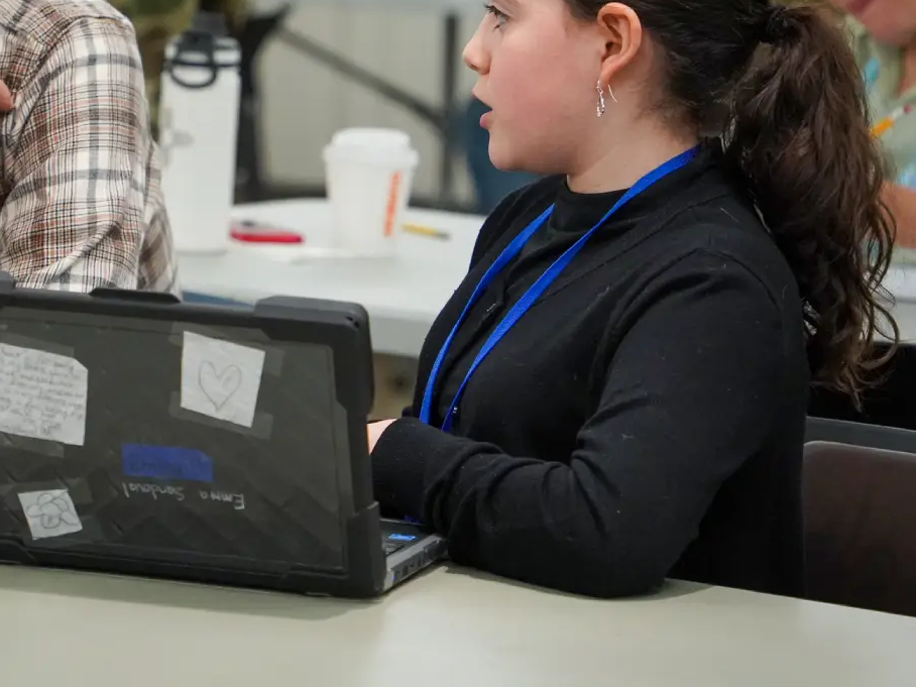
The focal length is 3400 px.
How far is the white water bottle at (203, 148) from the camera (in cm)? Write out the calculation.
Edges: (203, 14), (190, 252)
True span across the line of sight ≈ 31.5 cm
Apparent span = sqrt((203 - 190)^2 + (252 - 14)^2) = 238 px
Distance from the camera = focal length * true span / apparent span = 3400 * 31.5 / 238 = 450.0 cm
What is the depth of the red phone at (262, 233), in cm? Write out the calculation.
Edges: (229, 231), (303, 235)
True span across the line of sight ≈ 10.2 cm
Apparent span = sqrt((303 - 229)^2 + (235 - 231)^2) = 74 px
Distance from the camera = focal length * true span / apparent span = 3400 * 10.2 / 74 = 468.6 cm
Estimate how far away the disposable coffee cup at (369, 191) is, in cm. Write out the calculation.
Edges: (369, 127), (369, 255)
True span across the line of sight ≈ 17.4 cm
Apparent span = 255 - 127 = 128 px
Distance from the camera = focal length * true span / apparent span = 3400 * 17.4 / 128 = 462.2 cm
